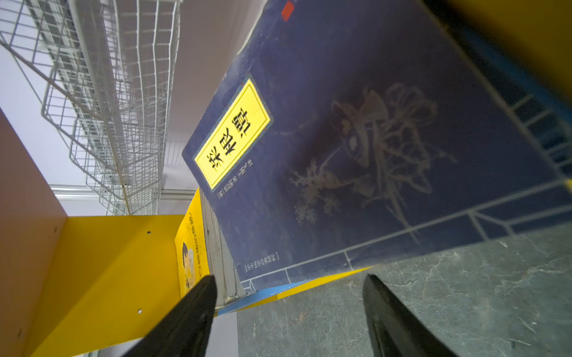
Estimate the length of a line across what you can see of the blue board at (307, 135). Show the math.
Physical span ≈ 20.2 cm
Edge pixels: (186, 162), (495, 94)
Span in pixels = sqrt((495 - 186)^2 + (162 - 94)^2) = 316 px
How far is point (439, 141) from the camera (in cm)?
6.6
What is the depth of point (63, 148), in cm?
44.5
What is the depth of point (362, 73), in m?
0.08
